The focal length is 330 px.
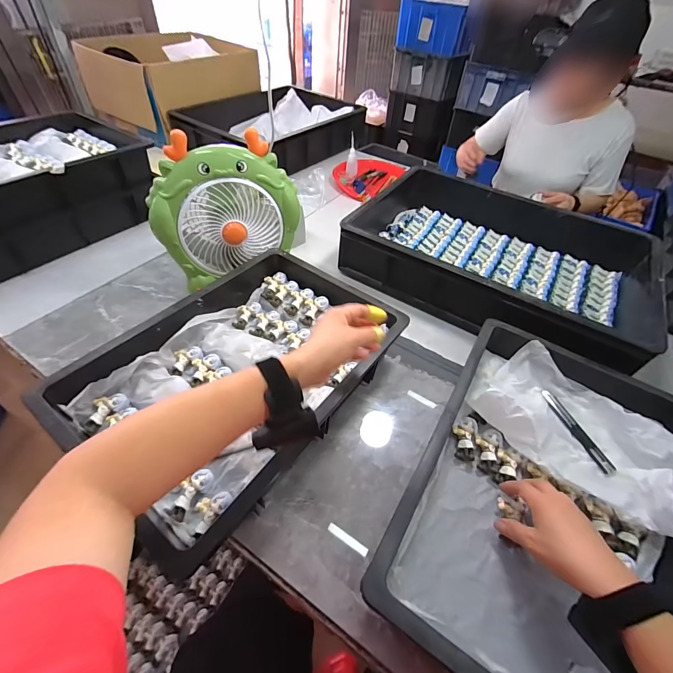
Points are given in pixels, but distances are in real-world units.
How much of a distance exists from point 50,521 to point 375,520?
0.329m

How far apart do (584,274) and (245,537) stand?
0.831 meters

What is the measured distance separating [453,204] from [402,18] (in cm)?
176.0

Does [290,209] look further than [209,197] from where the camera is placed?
Yes

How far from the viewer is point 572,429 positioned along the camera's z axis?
479mm

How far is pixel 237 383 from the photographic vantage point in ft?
0.977

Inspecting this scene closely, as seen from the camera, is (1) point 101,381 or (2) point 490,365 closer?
(1) point 101,381

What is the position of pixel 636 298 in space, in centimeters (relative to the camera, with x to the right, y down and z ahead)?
(54.7, -6.8, 60.3)

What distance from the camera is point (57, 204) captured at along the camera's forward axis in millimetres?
673

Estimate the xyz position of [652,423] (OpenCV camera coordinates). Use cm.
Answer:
(41.4, 11.3, 43.4)

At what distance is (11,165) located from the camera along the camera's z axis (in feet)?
2.384

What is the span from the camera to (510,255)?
0.788 metres

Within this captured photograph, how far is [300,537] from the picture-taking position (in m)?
0.404

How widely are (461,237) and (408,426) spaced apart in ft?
1.779

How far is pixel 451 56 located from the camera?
71.54 inches

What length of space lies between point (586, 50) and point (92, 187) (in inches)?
47.03

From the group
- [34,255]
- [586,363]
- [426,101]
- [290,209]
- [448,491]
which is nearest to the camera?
[448,491]

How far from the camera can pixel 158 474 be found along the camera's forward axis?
0.274 meters

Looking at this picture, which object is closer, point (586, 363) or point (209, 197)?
point (586, 363)

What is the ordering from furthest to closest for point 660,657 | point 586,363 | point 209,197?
point 209,197
point 586,363
point 660,657

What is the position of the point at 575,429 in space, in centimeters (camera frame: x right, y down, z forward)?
(34.4, 13.4, 47.7)

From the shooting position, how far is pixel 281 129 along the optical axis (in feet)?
4.050

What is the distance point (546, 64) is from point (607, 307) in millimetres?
709
